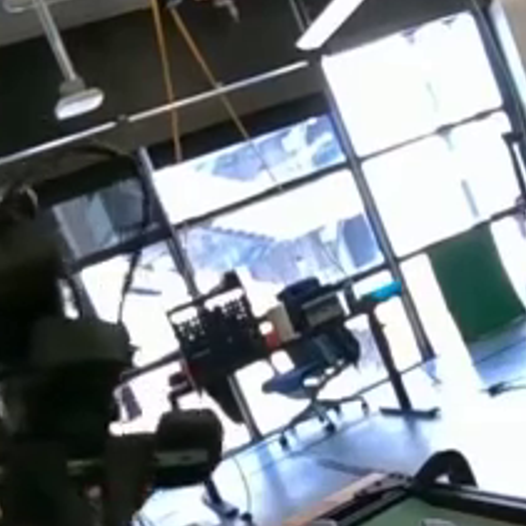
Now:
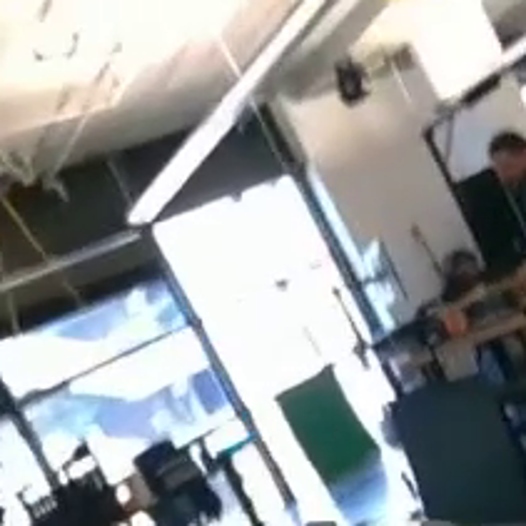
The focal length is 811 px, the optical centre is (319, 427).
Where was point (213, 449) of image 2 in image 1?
[358, 293]
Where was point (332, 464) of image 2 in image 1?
[476, 324]
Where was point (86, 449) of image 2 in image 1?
[235, 277]
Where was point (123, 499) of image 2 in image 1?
[265, 333]
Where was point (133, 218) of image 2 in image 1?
[302, 43]
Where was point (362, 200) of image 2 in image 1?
out of view
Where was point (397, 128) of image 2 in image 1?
out of view
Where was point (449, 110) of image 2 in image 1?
out of view
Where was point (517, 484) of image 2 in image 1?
out of view
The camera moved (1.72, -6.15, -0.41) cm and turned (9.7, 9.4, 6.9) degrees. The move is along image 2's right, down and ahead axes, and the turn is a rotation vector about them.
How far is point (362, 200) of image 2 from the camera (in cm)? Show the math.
Same point in image 1: out of view, so can't triangulate
Depth ≈ 397.4 cm
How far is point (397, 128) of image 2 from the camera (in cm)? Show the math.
Same point in image 1: out of view, so can't triangulate
Depth ≈ 401.2 cm
